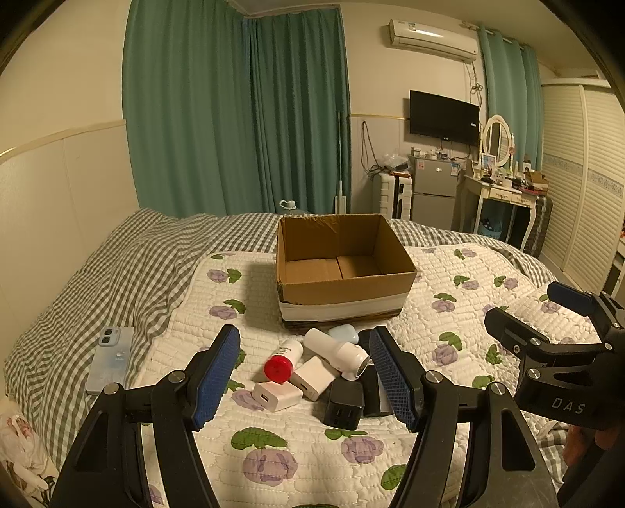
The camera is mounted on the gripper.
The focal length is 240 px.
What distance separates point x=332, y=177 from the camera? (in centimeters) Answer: 224 centimeters
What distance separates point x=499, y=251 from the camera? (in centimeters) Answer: 51 centimeters
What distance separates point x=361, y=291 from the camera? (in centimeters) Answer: 35 centimeters
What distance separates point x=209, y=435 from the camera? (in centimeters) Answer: 17 centimeters
